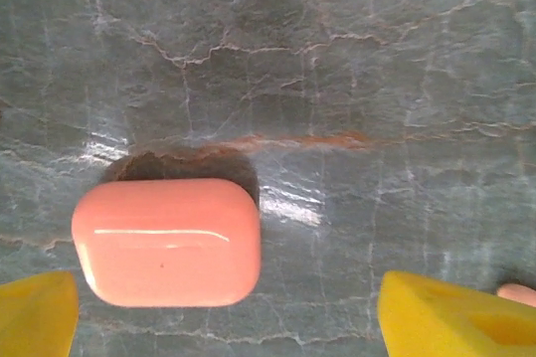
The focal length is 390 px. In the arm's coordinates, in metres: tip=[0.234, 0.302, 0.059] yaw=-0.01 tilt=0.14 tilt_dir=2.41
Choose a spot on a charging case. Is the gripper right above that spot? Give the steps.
Charging case: at (167, 243)
Spot straight below the gripper: (235, 234)
Offset right in the image ≈ -0.020 m
Offset up in the image ≈ -0.002 m
Image right, in the arm's axes = (cos(yaw), sin(yaw)) = (cos(-0.01), sin(-0.01)) = (1.000, -0.010)
Image up, in the arm's axes = (-sin(yaw), cos(yaw)) = (0.010, 1.000)
Move = offset right × image right + offset up × image up = -0.020 × (1.000, -0.010) + (-0.002) × (0.010, 1.000) = (-0.020, -0.002) m
Target = tip + move = (0.234, 0.302) + (-0.020, -0.002) = (0.214, 0.300) m
Distance to move = √((-0.020)² + (-0.002)²) = 0.02010 m
Lined up (within 0.02 m)? 0.02010 ≥ 0.02, so no
